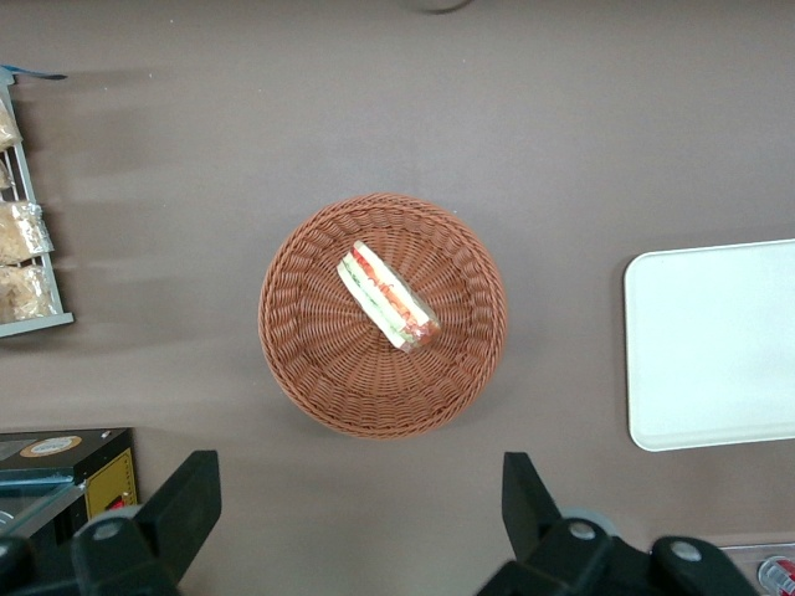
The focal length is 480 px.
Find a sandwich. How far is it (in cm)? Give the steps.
Location: (386, 294)
Edge pixels: (367, 315), (403, 280)
Size in pixels = sqrt((403 - 367)^2 + (315 - 280)^2) = 50 px
Physical size: about 5.4 cm
Distance = focal length * physical size / size in pixels = 480 * 5.4 / 50 = 51.8 cm
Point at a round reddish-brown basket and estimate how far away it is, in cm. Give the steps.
Location: (309, 360)
Edge pixels: (258, 316), (506, 316)
Size in pixels = 506 - 258 = 248 px
Physical size: about 29.1 cm
Distance = focal length * physical size / size in pixels = 480 * 29.1 / 248 = 56.3 cm
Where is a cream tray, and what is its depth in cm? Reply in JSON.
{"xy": [721, 348], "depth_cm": 62.8}
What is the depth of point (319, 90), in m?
0.59
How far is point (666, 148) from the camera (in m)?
0.60
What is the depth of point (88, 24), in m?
0.58
